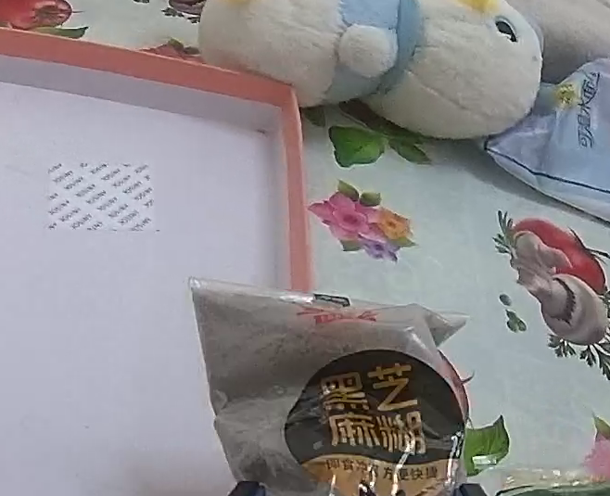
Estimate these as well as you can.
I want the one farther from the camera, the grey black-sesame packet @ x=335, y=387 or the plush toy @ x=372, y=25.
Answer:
plush toy
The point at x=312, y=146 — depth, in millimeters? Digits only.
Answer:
408
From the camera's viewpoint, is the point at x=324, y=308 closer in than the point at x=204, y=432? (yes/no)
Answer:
Yes
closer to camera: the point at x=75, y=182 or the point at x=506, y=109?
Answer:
point at x=75, y=182
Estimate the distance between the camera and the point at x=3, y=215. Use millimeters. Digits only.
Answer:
286
